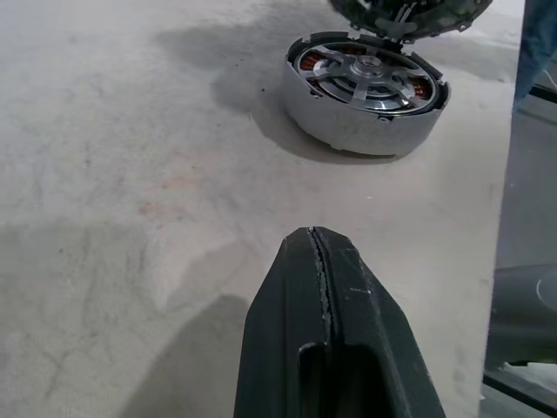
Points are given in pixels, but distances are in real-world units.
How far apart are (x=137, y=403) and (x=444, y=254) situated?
11.0 cm

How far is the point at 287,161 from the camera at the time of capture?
0.493ft

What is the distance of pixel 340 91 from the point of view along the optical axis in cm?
15.0

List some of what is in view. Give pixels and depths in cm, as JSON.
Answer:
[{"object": "shallow round silvery motor housing", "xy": [365, 100], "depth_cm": 14.8}, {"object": "dark spoked rotor", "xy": [364, 74], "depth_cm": 15.8}]

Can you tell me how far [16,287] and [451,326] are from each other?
133 millimetres

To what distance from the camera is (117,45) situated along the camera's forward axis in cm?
19.2

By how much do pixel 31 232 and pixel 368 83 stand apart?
14.5 cm

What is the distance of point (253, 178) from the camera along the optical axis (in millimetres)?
141

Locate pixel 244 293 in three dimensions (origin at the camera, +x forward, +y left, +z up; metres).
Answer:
(0.105, 0.011, -0.026)

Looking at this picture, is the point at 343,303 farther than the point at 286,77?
No

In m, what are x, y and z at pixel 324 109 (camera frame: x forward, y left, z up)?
(0.142, -0.019, 0.041)

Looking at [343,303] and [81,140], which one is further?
[81,140]

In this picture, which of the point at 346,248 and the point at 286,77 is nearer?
the point at 346,248

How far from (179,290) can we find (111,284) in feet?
0.068

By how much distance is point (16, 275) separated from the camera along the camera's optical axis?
102 mm

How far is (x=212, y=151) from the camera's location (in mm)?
148

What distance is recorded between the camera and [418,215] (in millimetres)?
139

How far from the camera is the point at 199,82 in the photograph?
0.179m
